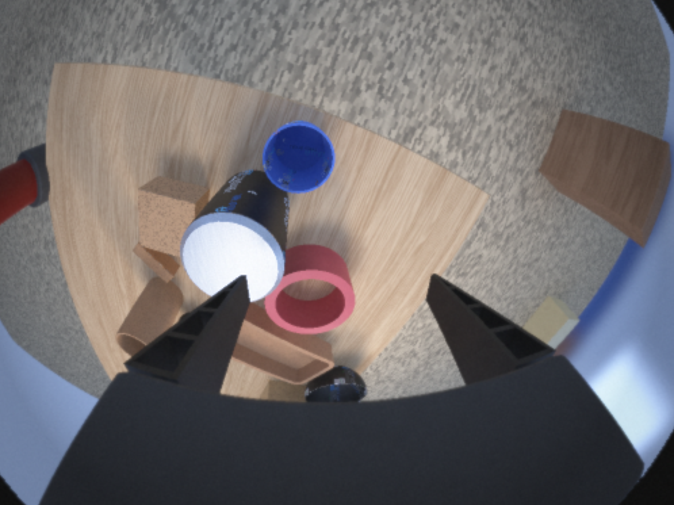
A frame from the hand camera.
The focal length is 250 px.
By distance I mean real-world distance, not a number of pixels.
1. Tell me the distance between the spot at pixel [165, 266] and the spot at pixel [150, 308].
2.2 inches
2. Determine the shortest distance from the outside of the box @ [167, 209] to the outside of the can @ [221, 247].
0.5 inches
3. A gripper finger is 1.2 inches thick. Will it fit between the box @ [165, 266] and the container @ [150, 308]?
No
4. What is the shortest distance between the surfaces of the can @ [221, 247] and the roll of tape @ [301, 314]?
1.1 inches
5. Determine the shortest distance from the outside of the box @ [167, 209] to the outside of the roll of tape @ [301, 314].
3.3 inches
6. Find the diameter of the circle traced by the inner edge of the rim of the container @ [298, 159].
1.9 inches
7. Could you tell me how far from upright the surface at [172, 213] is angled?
90°
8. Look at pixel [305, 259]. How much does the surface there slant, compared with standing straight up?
0°
